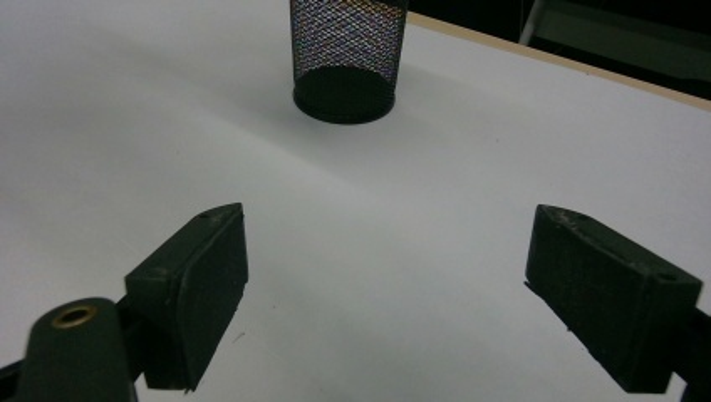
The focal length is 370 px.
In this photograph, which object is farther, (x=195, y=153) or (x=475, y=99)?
(x=475, y=99)

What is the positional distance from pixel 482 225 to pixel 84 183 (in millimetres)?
235

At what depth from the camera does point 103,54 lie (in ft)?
1.065

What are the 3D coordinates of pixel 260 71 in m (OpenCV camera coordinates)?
(-0.083, -0.115, 0.323)

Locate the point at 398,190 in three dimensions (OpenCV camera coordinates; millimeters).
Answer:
(27, -6, 228)

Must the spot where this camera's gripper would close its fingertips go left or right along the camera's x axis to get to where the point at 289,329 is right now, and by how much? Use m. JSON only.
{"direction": "left", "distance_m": 0.038}

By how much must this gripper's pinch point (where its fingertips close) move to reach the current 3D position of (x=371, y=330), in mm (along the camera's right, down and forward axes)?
(-1, 52, 51)

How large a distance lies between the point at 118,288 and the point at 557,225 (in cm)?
18.2

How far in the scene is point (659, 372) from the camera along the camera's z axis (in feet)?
0.217

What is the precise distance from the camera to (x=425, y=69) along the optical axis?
343 mm

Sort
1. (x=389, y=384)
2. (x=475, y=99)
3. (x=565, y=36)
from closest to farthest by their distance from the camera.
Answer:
(x=389, y=384), (x=475, y=99), (x=565, y=36)

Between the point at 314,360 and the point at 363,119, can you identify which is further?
the point at 363,119

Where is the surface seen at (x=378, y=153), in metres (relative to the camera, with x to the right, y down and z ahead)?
(0.016, -0.033, 0.252)

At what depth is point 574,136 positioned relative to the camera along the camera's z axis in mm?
282

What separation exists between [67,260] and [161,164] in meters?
0.076

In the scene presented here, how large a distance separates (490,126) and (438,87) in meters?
0.064

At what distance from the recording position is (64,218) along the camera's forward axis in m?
0.195

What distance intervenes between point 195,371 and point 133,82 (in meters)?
0.301

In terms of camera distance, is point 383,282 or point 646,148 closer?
point 383,282

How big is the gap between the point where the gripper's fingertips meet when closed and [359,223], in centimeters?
9.4

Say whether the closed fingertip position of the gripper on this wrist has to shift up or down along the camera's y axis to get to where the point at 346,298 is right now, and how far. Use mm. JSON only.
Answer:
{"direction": "down", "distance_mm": 40}

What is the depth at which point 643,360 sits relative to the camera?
66 millimetres

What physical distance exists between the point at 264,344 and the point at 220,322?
0.085 meters

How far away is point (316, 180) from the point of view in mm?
229

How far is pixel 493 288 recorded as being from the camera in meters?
0.182

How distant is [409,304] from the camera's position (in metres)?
0.173

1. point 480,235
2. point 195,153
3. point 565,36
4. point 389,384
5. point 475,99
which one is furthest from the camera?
point 565,36
